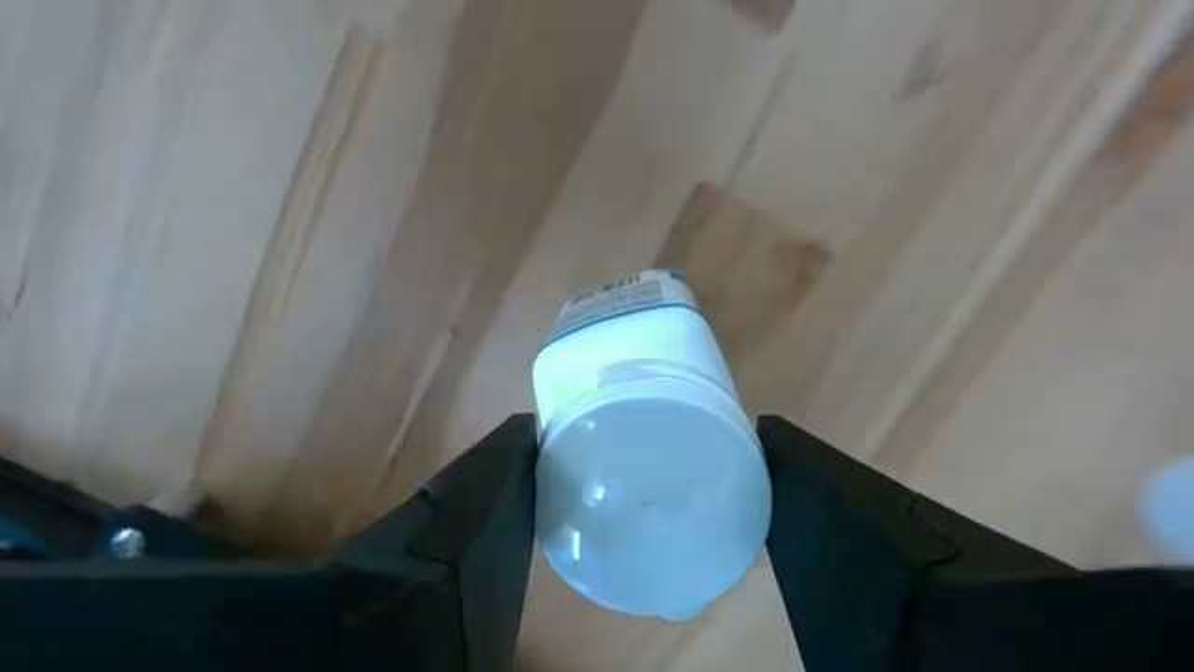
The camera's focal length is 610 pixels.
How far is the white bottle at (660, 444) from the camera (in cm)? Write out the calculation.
Physical span ≈ 3.4 cm
Edge pixels: (544, 447), (759, 443)
Span in pixels = √((759 − 544)² + (447 − 443)²) = 215 px
Distance from the camera = focal length × physical span / span in pixels = 610 × 3.4 / 215 = 9.6 cm
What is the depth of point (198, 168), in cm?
17.3
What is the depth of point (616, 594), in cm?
10.0
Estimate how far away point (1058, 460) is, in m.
0.192
